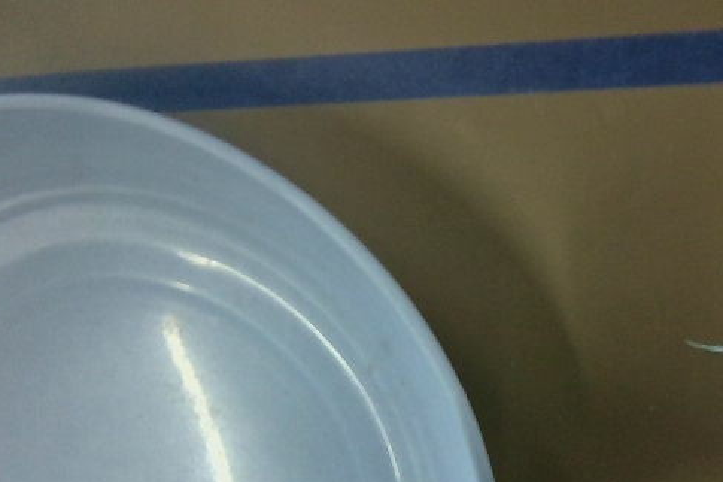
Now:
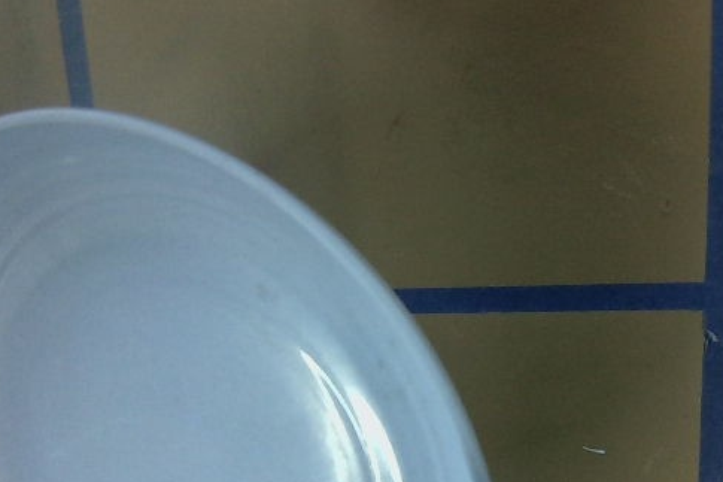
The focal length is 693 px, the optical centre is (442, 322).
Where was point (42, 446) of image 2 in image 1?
out of view
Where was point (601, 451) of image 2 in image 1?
[718, 348]
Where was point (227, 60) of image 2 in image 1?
out of view
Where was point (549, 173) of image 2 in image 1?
out of view
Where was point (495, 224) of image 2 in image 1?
out of view
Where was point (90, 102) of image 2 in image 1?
out of view
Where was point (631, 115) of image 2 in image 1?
out of view
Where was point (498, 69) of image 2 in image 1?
out of view
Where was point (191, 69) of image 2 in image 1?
out of view
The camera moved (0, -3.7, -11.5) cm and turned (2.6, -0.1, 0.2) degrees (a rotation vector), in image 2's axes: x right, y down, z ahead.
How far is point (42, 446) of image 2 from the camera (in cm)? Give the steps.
Same point in image 1: out of view, so can't triangulate
Estimated depth ≈ 20.1 cm
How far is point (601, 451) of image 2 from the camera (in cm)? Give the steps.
Same point in image 1: (718, 348)
Lens distortion: small
Corrected for the turn = (718, 348) rotated by (-2.6, 0.1, -0.2) degrees = (720, 379)
Shift in x = 720 − 601 = 119 px
Pixels from centre = 720 − 442 = 278 px
Depth = (focal length × move right − pixels from centre × move ahead) / shift = (693 × 0 − 278 × (-11.5)) / 119 = (0 − (-3197)) / 119 = 3197 / 119 = 26.9 cm
